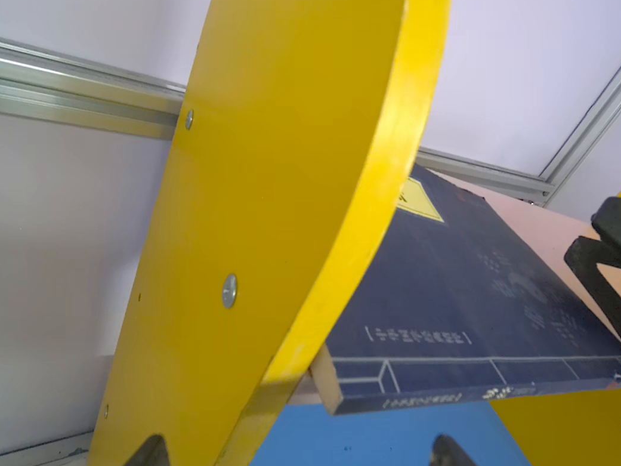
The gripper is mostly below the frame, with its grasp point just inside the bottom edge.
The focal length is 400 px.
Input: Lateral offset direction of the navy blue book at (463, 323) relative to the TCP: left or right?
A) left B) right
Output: B
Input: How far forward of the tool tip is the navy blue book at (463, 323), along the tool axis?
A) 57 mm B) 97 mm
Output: A
